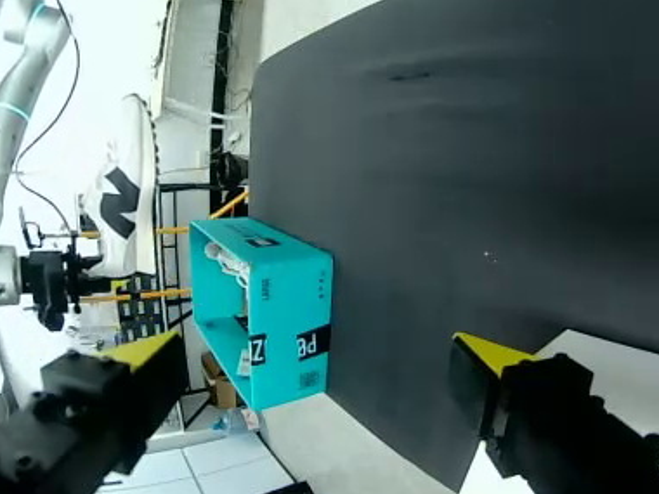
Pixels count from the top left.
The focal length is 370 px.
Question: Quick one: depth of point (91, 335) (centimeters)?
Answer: Approximately 287.9 cm.

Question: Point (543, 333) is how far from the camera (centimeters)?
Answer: Approximately 33.0 cm.

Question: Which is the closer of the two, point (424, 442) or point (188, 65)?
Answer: Point (424, 442).

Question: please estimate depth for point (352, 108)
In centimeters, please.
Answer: Approximately 54.7 cm.

